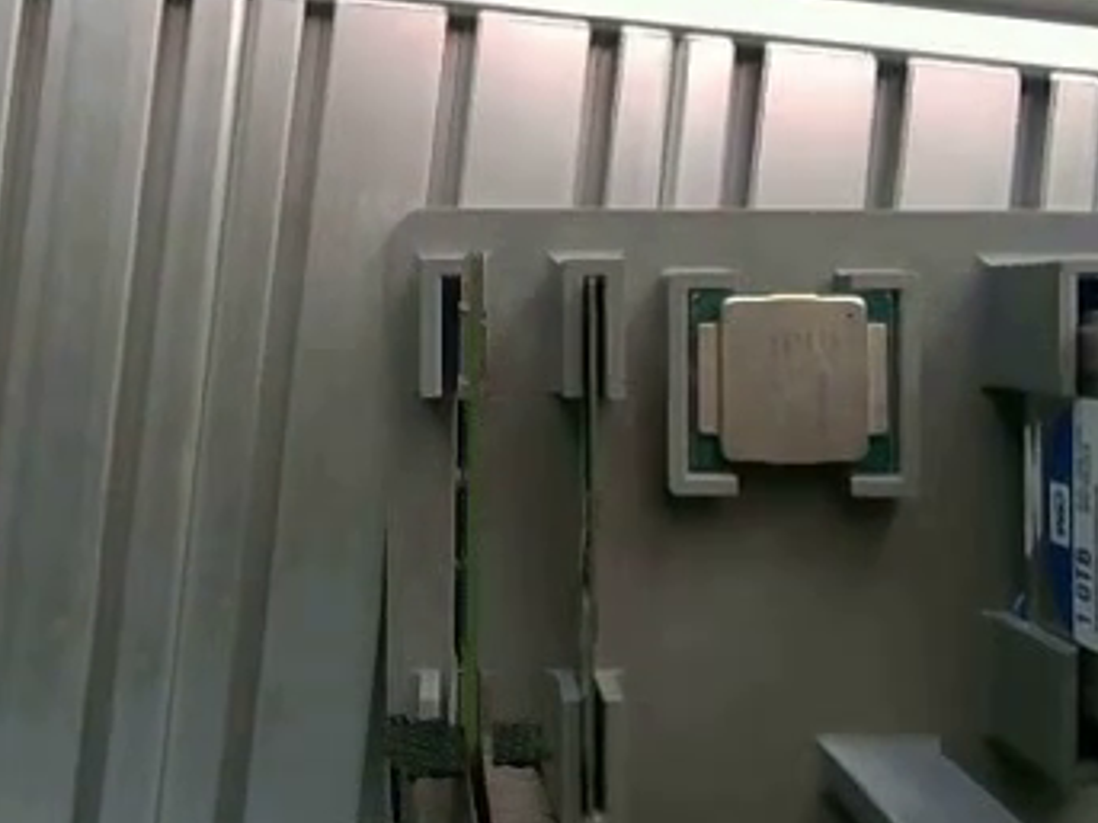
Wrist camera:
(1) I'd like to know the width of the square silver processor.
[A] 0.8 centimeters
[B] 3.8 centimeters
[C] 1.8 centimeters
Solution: [B] 3.8 centimeters
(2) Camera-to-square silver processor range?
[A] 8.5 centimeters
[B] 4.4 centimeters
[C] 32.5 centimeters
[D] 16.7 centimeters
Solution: [C] 32.5 centimeters
